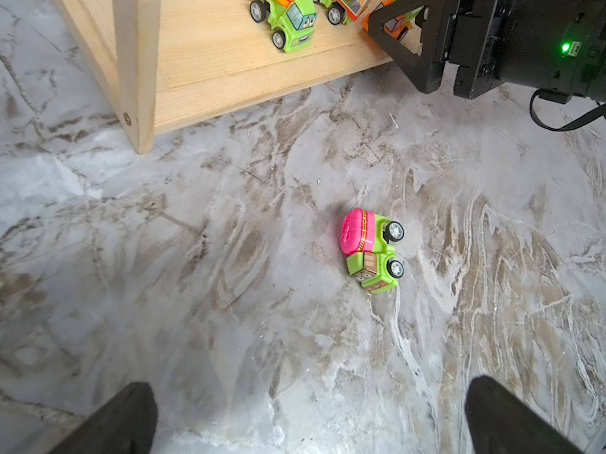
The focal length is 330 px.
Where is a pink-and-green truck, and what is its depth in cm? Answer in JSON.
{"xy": [371, 250], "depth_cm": 21.1}
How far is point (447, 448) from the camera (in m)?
0.217
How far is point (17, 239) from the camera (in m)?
0.152
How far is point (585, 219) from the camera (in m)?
0.403
